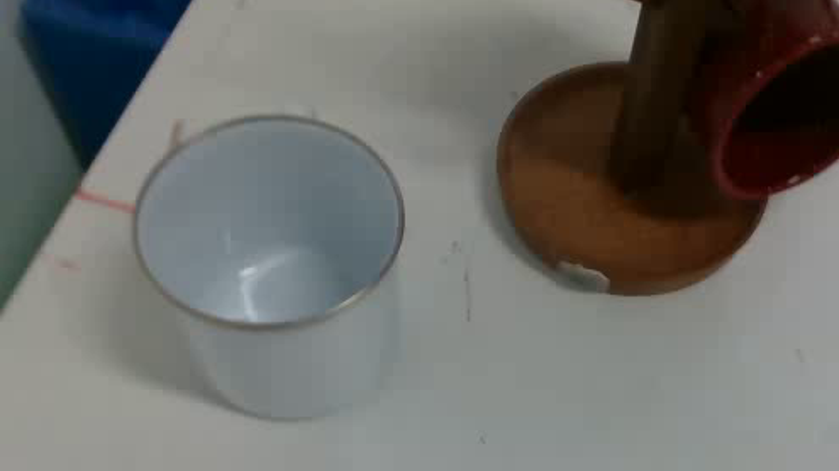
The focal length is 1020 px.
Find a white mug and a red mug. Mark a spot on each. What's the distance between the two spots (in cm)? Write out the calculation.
White mug: at (273, 263), depth ≈ 50.6 cm
Red mug: at (797, 94), depth ≈ 52.1 cm
Difference in the image plane ≈ 27.5 cm
Depth difference = 52.1 - 50.6 = 1.5 cm
Total distance = √(difference in the image plane² + depth difference²) = √(27.5² + 1.5²) = 27.5 cm
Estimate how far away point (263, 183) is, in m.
0.474
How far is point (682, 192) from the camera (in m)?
0.567
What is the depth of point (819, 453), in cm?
51.7
